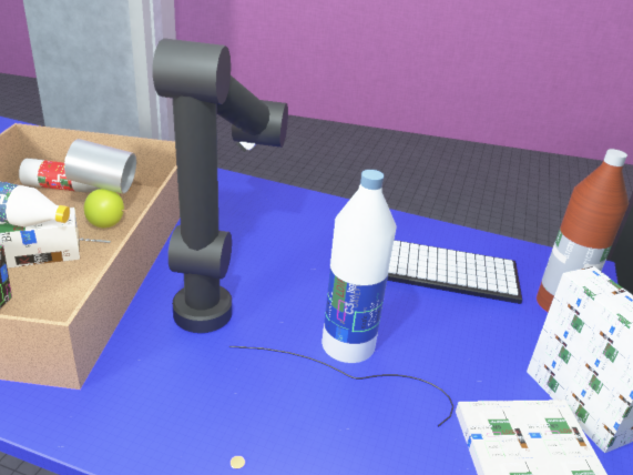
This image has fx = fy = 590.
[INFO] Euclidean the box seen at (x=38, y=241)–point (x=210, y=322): 36 cm
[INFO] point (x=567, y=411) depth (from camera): 85 cm
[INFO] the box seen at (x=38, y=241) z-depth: 105 cm
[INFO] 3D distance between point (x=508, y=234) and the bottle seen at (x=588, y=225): 168 cm
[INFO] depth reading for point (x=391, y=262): 114 cm
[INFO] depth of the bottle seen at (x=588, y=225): 96 cm
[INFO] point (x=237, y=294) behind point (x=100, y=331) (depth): 16 cm
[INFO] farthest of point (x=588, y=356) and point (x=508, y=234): point (x=508, y=234)
